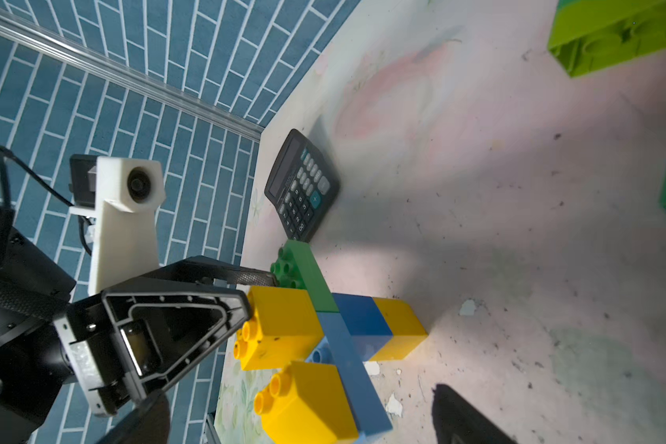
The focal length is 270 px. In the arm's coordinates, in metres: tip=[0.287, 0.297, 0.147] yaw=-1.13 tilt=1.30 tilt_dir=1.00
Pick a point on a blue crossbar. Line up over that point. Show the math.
Blue crossbar: at (353, 369)
Spot straight below the gripper: (507, 401)
Offset right in the image ≈ -0.025 m
Offset up in the image ≈ 0.012 m
Image right, in the arm's axes = (cos(yaw), sin(yaw)) = (cos(-1.13), sin(-1.13)) = (0.427, -0.904)
Image up, in the arm's axes = (-sin(yaw), cos(yaw)) = (0.904, 0.427)
Move = offset right × image right + offset up × image up = -0.025 × (0.427, -0.904) + 0.012 × (0.904, 0.427) = (0.000, 0.028) m
New position = tip + move = (0.287, 0.297) + (0.000, 0.028) = (0.287, 0.325) m
Distance to move = √(0.000² + 0.028²) = 0.028 m
Lined up before the move (within 0.02 m)? 0.028 ≥ 0.02, so no
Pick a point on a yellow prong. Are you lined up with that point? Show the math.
Yellow prong: at (280, 324)
Spot straight below the gripper: (507, 401)
Offset right in the image ≈ -0.036 m
Offset up in the image ≈ 0.032 m
Image right, in the arm's axes = (cos(yaw), sin(yaw)) = (cos(-1.13), sin(-1.13)) = (0.427, -0.904)
Image up, in the arm's axes = (-sin(yaw), cos(yaw)) = (0.904, 0.427)
Move = offset right × image right + offset up × image up = -0.036 × (0.427, -0.904) + 0.032 × (0.904, 0.427) = (0.014, 0.046) m
New position = tip + move = (0.287, 0.297) + (0.014, 0.046) = (0.301, 0.343) m
Distance to move = √(0.014² + 0.046²) = 0.048 m
Lined up (within 0.02 m)? 0.048 ≥ 0.02, so no
